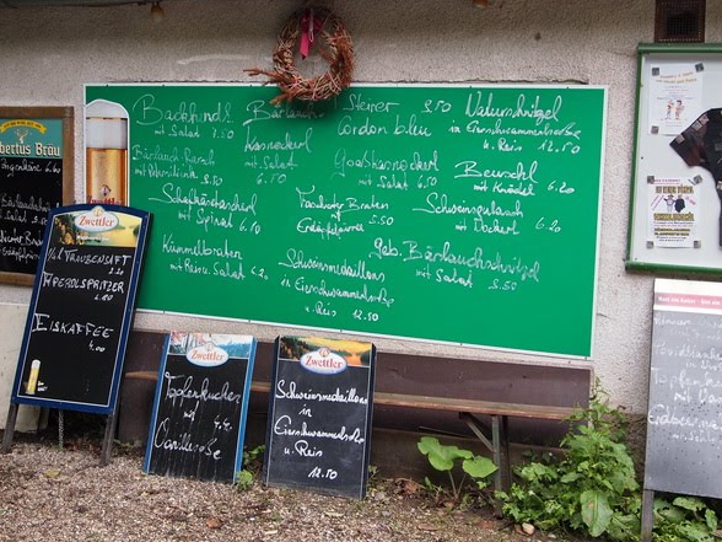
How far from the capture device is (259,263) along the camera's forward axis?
5.46 meters

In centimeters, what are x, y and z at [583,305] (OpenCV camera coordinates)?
(114, 18, 489)

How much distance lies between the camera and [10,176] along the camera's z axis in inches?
235

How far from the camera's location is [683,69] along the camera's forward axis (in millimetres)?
4634

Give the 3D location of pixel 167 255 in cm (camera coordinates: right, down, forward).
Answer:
(-120, -10, 568)

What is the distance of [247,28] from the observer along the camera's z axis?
534 cm

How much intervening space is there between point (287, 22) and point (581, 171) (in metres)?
1.82

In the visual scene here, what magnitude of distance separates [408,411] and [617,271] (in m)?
1.37

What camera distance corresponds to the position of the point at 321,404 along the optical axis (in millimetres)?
5103

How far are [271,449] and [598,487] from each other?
67.4 inches

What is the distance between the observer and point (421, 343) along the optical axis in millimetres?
5208

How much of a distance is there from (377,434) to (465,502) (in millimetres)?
648

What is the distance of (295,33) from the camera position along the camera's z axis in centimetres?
515

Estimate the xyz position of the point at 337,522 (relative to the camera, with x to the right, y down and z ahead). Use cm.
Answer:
(-12, 125, 466)

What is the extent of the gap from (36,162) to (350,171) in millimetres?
2159

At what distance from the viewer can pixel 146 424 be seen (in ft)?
18.6

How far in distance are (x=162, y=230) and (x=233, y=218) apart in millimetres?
507

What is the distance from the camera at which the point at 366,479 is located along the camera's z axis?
16.3ft
